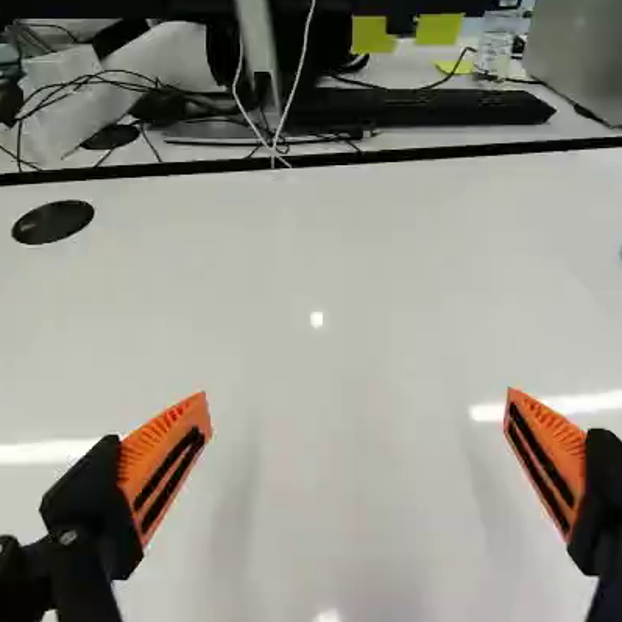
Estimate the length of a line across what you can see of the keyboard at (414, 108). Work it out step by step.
Real size ≈ 42.5 cm
Endpoints: (292, 108), (552, 108)
Size in the image = 552 - 292 = 260 px
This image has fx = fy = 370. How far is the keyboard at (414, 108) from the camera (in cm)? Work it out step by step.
Distance = focal length × real size / size in the image = 370 × 42.5 / 260 = 60.5 cm
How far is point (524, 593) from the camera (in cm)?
21.1
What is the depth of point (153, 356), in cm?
31.3
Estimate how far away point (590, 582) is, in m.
0.215
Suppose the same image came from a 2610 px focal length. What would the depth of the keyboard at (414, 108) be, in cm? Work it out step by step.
Distance = focal length × real size / size in the image = 2610 × 42.5 / 260 = 426.6 cm
